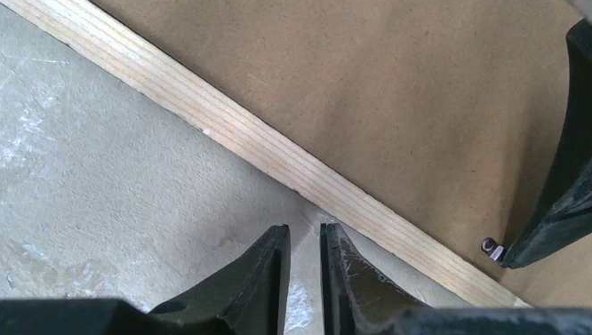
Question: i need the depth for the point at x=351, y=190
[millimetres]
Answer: about 154 mm

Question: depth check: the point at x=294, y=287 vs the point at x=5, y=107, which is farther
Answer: the point at x=294, y=287

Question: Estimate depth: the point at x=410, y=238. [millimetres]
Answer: about 159 mm

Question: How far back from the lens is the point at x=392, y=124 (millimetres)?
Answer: about 155 mm

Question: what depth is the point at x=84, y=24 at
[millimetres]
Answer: about 129 mm

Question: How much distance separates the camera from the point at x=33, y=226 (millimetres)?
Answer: about 141 mm

